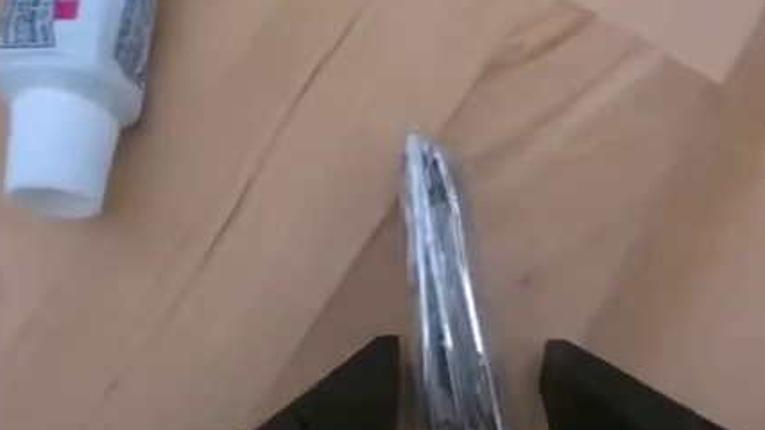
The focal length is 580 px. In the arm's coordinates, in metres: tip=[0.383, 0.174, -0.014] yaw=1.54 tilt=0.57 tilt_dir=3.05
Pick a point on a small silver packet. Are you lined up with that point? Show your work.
Small silver packet: at (443, 296)
Spot straight below the gripper: (484, 359)
Gap right in the image ≈ -0.008 m
Gap up in the image ≈ 0.010 m
Image right, in the arm's axes = (cos(yaw), sin(yaw)) = (cos(1.54), sin(1.54)) = (0.031, 1.000)
Image up, in the arm's axes = (-sin(yaw), cos(yaw)) = (-1.000, 0.031)
Move = gap right × image right + gap up × image up = -0.008 × (0.031, 1.000) + 0.010 × (-1.000, 0.031) = (-0.010, -0.008) m
Goal = tip + move = (0.383, 0.174) + (-0.010, -0.008) = (0.373, 0.166) m
Distance to move = √((-0.010)² + (-0.008)²) = 0.013 m
Lined up (within 0.02 m)? 0.013 < 0.02, so yes
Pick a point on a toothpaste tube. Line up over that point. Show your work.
Toothpaste tube: at (72, 43)
Spot straight below the gripper: (484, 359)
Gap right in the image ≈ -0.071 m
Gap up in the image ≈ 0.050 m
Image right, in the arm's axes = (cos(yaw), sin(yaw)) = (cos(1.54), sin(1.54)) = (0.031, 1.000)
Image up, in the arm's axes = (-sin(yaw), cos(yaw)) = (-1.000, 0.031)
Move = gap right × image right + gap up × image up = -0.071 × (0.031, 1.000) + 0.050 × (-1.000, 0.031) = (-0.052, -0.069) m
Goal = tip + move = (0.383, 0.174) + (-0.052, -0.069) = (0.331, 0.105) m
Distance to move = √((-0.052)² + (-0.069)²) = 0.086 m
Lined up to begin with (within 0.02 m)? 0.086 ≥ 0.02, so no
